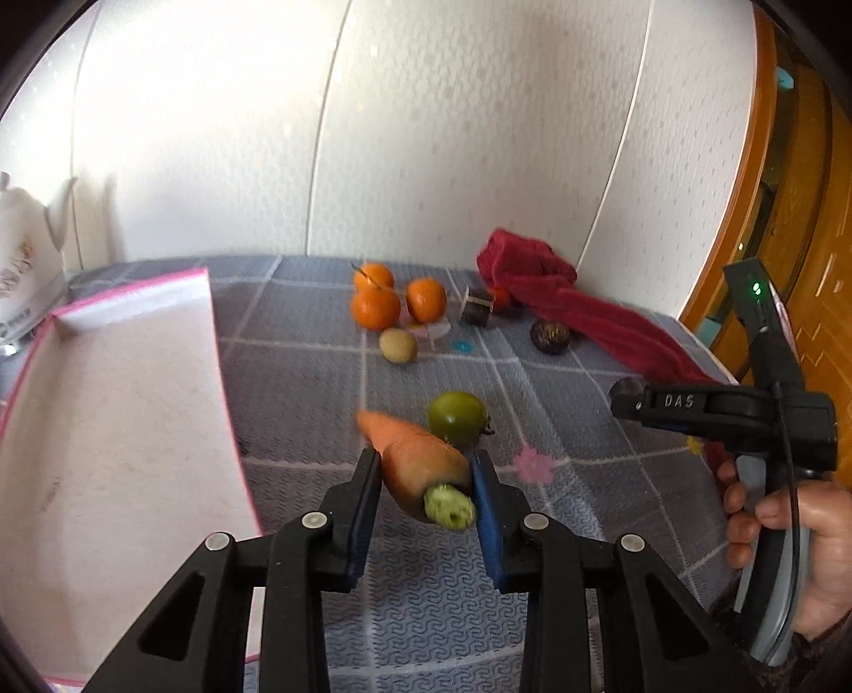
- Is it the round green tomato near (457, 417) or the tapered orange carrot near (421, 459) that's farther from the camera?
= round green tomato
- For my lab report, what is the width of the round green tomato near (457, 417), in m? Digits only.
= 0.034
